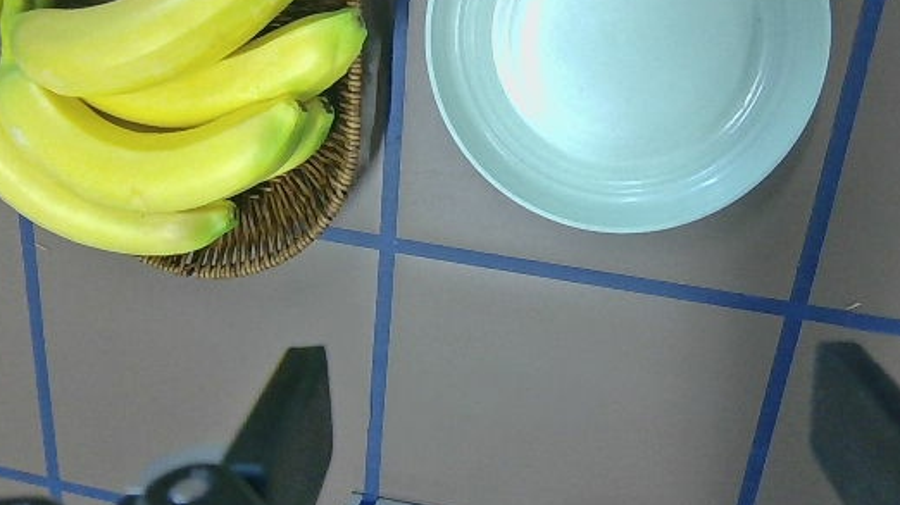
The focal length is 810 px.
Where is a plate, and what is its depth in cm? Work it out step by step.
Pixel: (630, 12)
Endpoints: (426, 31), (830, 31)
Size in pixels = 830 - 426 = 404 px
Physical size: about 19.6 cm
Depth = focal length * physical size / size in pixels = 810 * 19.6 / 404 = 39.3 cm
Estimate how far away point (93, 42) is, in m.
0.367
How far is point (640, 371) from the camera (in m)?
0.479
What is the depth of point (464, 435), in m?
0.514
